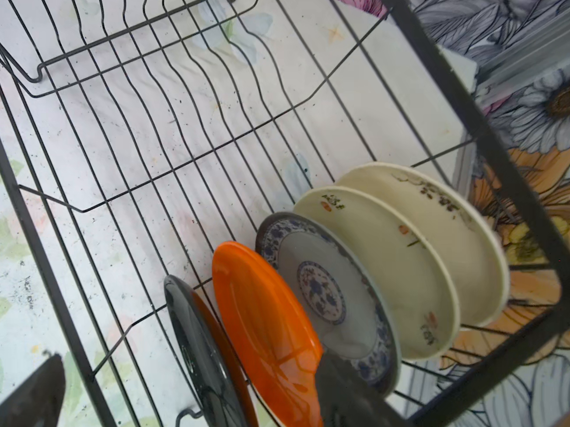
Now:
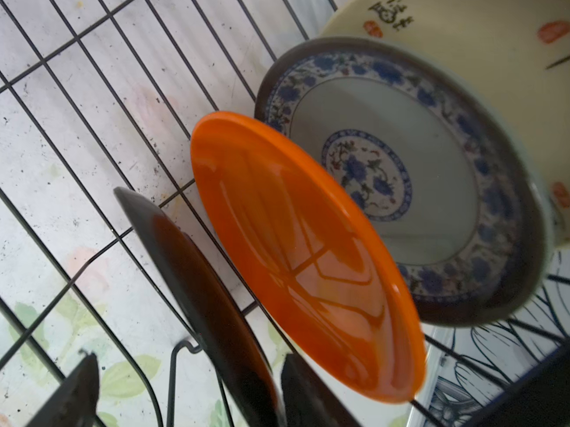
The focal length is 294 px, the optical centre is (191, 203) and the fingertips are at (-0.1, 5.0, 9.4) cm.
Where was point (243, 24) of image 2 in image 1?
[252, 184]
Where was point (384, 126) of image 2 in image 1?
[327, 263]
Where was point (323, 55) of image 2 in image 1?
[293, 219]
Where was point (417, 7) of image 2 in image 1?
[345, 202]
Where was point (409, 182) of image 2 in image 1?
[343, 299]
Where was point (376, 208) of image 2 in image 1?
[329, 314]
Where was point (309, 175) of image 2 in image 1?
[285, 295]
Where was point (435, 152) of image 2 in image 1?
[351, 282]
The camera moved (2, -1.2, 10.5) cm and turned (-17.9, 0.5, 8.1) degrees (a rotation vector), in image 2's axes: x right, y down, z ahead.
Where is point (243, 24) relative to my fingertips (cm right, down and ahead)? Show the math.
Same point in image 1: (252, 184)
Lens distortion: small, but non-square pixels can throw off triangulation
Depth by eye ≈ 21.9 cm
Right of the camera ≈ 3.9 cm
Down from the camera ≈ -12.5 cm
Offset = (right, down, depth) - fingertips = (3.9, -12.5, 21.9) - (-0.1, 5.0, 9.4) = (4.0, -17.5, 12.5) cm
Between the fingers? no
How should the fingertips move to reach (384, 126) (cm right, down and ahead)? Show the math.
Same point in image 1: (327, 263)
Lens distortion: small
Corrected for the turn = (327, 263) rotated by (17.9, -0.5, -8.1) degrees = (324, 151)
Parallax in x = 324 - 384 = -60 px
Pixels from centre = 324 - 191 = 133 px
Depth = (focal length · move right - pixels from centre · move ahead) / parallax = (294 · 2 - 133 · 10.5) / (-60) = (588 - 1396.5) / (-60) = -808.5 / (-60) = 13.5 cm
Right of the camera ≈ 8.9 cm
Down from the camera ≈ -3.3 cm
Offset = (right, down, depth) - fingertips = (8.9, -3.3, 13.5) - (-0.1, 5.0, 9.4) = (9.0, -8.3, 4.1) cm
Between the fingers? no
